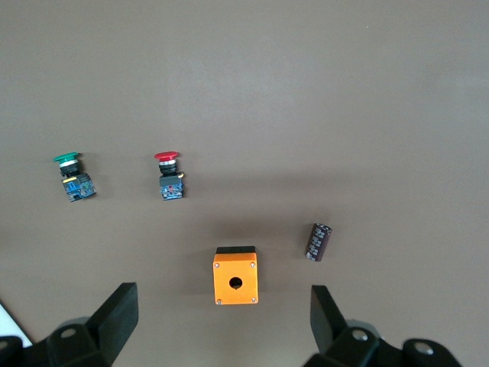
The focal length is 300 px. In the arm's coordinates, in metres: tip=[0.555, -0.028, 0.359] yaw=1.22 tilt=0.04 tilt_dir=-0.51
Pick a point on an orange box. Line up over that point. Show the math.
Orange box: pixel (234, 264)
Going straight down, the gripper lands at: (239, 187)
Error right in the image ≈ -0.008 m
Error up in the image ≈ -0.119 m
Image right, in the arm's axes = (cos(yaw), sin(yaw)) = (cos(1.22), sin(1.22)) = (0.344, 0.939)
Image up, in the arm's axes = (-sin(yaw), cos(yaw)) = (-0.939, 0.344)
Move = error right * image right + error up * image up = -0.008 * (0.344, 0.939) + (-0.119) * (-0.939, 0.344) = (0.109, -0.048) m
Target = tip + move = (0.555, -0.028) + (0.109, -0.048) = (0.664, -0.076) m
Length of the move = sqrt(0.109^2 + (-0.048)^2) = 0.119 m
Lined up before the move (within 0.02 m)? 0.119 >= 0.02, so no
